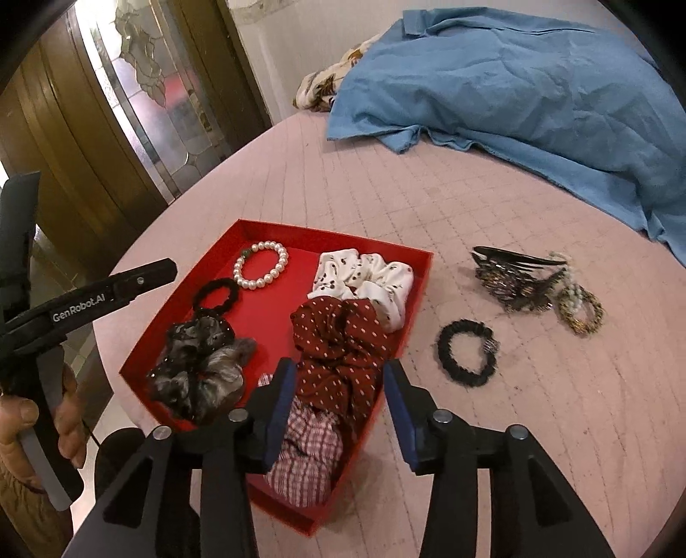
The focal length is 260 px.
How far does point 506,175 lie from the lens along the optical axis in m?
0.327

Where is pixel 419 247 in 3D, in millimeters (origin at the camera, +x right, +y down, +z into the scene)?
(86, -53, 270)

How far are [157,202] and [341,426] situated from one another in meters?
0.976

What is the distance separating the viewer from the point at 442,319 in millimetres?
216

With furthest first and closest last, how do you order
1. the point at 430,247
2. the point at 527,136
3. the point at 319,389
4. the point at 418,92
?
the point at 418,92 → the point at 527,136 → the point at 430,247 → the point at 319,389

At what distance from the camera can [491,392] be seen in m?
0.169

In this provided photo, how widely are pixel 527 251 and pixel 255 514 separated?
14.36 inches

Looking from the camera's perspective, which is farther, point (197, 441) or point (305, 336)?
point (305, 336)

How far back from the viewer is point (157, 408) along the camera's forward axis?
0.184 m

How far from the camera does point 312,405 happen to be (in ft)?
0.531

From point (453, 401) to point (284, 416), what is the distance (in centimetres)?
13.8

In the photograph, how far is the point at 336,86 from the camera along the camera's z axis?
1.606 ft

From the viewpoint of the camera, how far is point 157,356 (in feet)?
0.769

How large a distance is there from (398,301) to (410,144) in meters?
0.367

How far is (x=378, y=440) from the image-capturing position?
166 mm

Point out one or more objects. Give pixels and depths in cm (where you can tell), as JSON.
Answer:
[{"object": "pearl bracelet", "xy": [283, 258]}, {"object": "white printed scrunchie", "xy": [365, 275]}, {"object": "grey-black scrunchie", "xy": [197, 369], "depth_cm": 18.1}, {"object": "maroon dotted scrunchie", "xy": [339, 339], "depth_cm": 17.9}, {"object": "pink checked scrunchie", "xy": [305, 451], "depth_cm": 14.4}, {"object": "red tray", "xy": [257, 225], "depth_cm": 29.7}]

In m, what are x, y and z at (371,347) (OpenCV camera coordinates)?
(0.021, 0.033, 0.168)

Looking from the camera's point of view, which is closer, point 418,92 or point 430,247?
point 430,247
